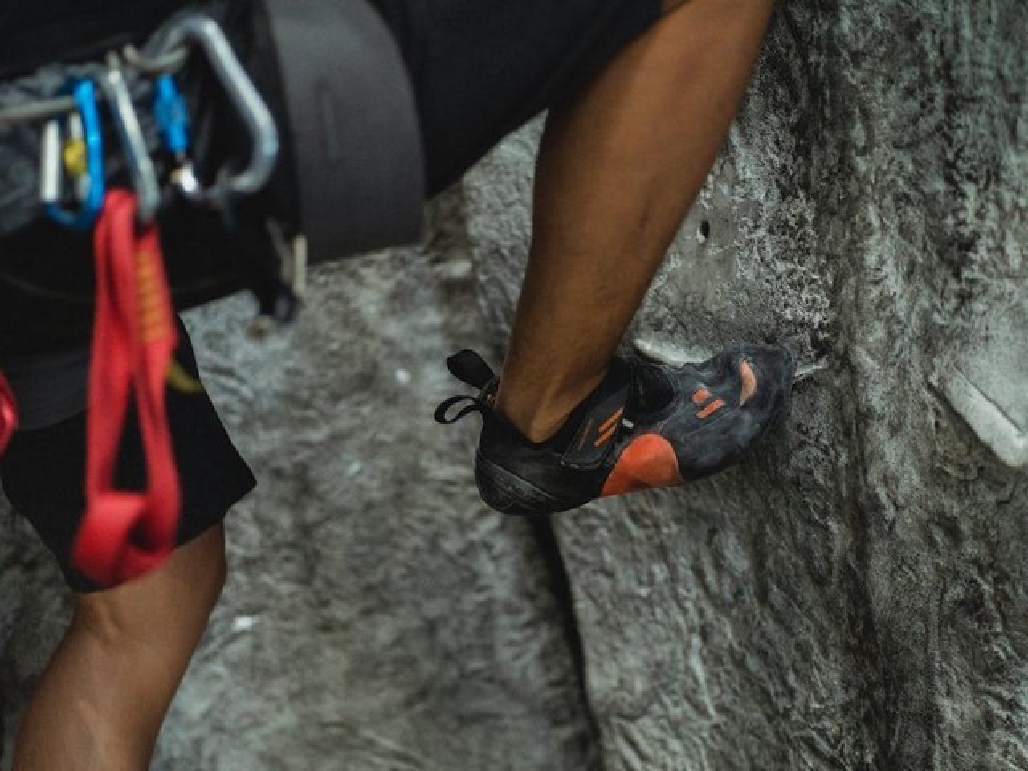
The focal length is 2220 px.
The range from the camera to the spot at (572, 301) is 1.58 meters.
The range from the camera to the blue carabiner near (90, 163) is 1.29 meters.
The range from the camera to the spot at (967, 466) is 1.63 meters.
The range from the camera to the silver carabiner near (238, 98) is 1.28 meters.
The range from the camera to the black climbing shoe is 1.74 meters.
The range from the camera to the spot at (762, 545) is 1.94 meters.
Seen from the camera, the spot at (758, 537) lies at a depth of 1.94 meters.
The blue carabiner near (90, 163) and the black climbing shoe near (625, 428) sit about 0.58 meters from each other.
